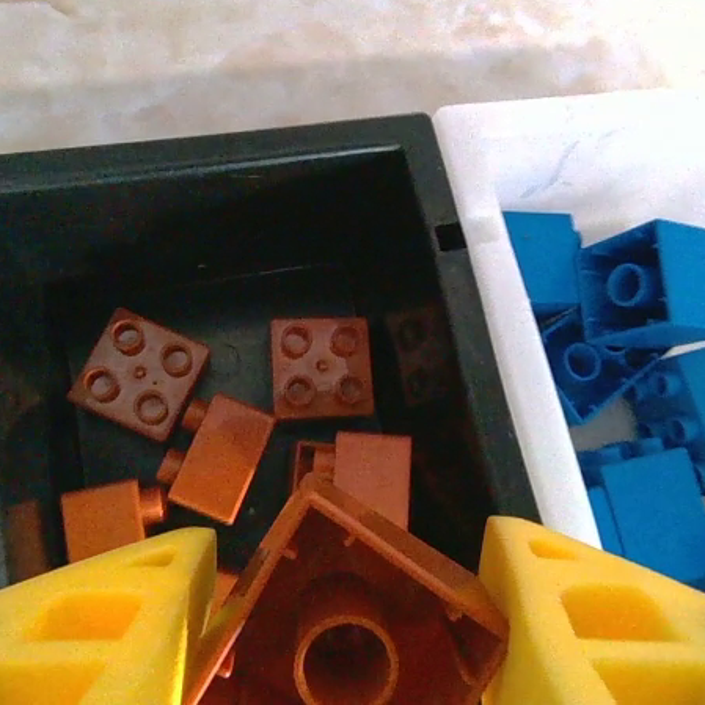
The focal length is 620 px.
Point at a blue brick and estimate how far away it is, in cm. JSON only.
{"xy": [545, 241], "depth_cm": 20.5}
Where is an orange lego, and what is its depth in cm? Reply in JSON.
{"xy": [140, 374], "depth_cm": 18.1}
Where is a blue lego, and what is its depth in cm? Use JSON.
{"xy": [660, 284], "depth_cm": 18.1}
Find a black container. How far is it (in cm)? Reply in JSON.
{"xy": [220, 234], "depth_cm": 17.7}
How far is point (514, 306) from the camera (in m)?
0.148
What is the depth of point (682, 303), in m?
0.174
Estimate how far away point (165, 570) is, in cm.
7.6
